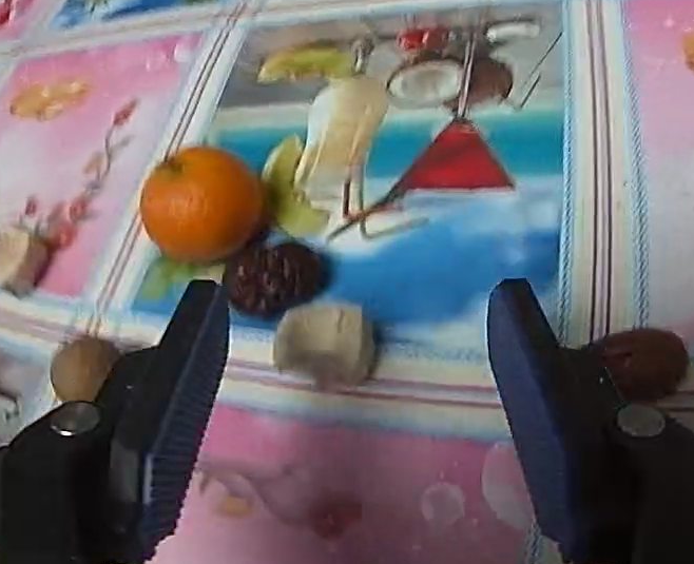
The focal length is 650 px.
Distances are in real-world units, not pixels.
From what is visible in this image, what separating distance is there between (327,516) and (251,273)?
0.217 feet

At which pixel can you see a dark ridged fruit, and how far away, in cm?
(275,275), 17.1 cm

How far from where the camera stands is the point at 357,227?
7.26 inches

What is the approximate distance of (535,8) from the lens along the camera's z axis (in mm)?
205

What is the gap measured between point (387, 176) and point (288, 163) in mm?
35

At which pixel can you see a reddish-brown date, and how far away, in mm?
(648,360), 130 mm

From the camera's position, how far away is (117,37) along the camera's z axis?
0.28 metres

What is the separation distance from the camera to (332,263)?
18.1 centimetres

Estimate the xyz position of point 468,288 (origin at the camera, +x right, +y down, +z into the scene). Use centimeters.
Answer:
(3.1, 0.2, 16.4)

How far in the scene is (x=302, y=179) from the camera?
20.0cm

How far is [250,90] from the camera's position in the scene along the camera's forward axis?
0.23 meters

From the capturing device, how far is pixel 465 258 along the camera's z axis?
0.17 m

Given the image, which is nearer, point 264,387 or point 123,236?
point 264,387

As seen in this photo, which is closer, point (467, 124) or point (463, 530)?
point (463, 530)

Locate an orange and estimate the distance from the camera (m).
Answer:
(201, 201), 0.173 m

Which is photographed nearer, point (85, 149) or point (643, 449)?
point (643, 449)

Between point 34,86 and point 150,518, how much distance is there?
27.4 cm

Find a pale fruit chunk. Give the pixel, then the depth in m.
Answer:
(326, 344), 0.148 m

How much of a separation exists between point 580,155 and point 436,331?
2.55 inches

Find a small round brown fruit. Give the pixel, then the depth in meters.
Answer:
(85, 365), 0.168 meters

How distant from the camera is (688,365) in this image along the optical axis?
0.445 ft

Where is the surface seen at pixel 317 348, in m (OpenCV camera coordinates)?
(-0.007, 0.015, 0.148)
